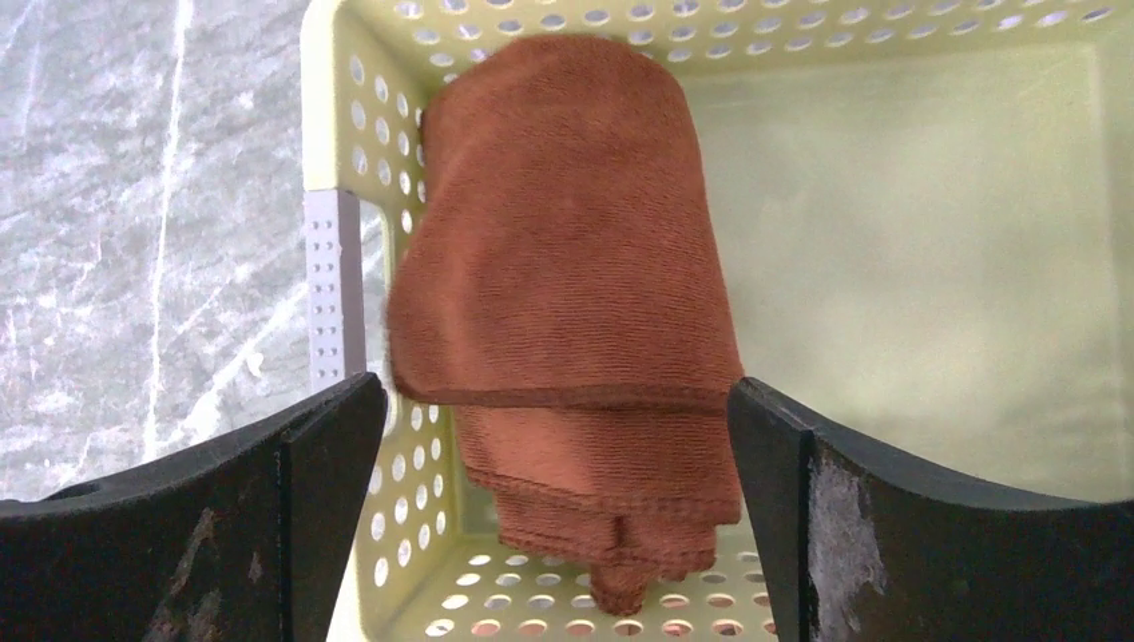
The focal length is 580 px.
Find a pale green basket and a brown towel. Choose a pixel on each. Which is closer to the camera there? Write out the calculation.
Pale green basket: at (915, 123), depth ~ 22.6 cm
Brown towel: at (560, 320), depth ~ 18.4 cm
Comparison: 18.4 < 22.6
Closer: brown towel
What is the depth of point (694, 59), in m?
0.22
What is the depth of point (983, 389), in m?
0.23
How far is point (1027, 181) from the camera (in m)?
0.22
